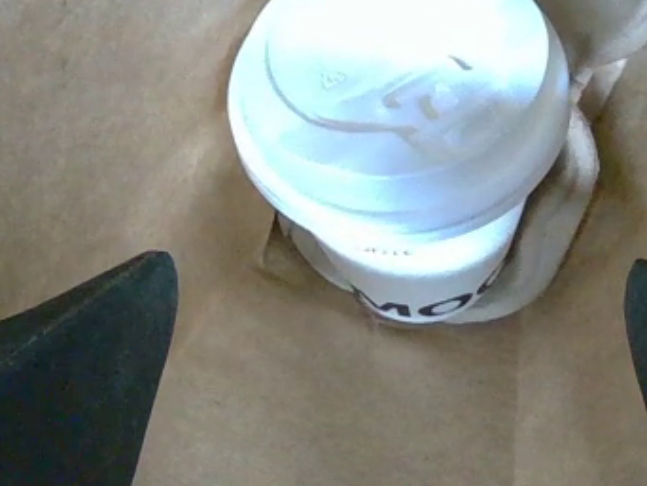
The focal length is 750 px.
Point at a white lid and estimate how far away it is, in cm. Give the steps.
Position in the image: (402, 99)
Opposite edges: (229, 90), (568, 90)
Apparent span = 568 - 229 = 339 px
Actual span ≈ 8.2 cm
Distance from the camera = focal length × actual span / apparent span = 750 × 8.2 / 339 = 18.1 cm
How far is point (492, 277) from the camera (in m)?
0.252
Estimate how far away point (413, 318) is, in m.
0.248
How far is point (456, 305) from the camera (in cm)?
24.6
